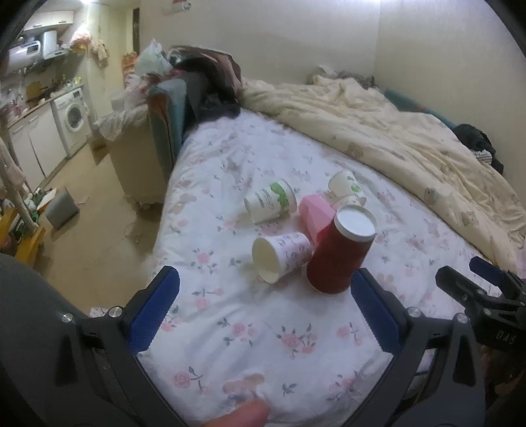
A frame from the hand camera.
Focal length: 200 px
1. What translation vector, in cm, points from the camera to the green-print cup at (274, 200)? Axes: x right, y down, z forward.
(1.9, -1.8, 35.9)
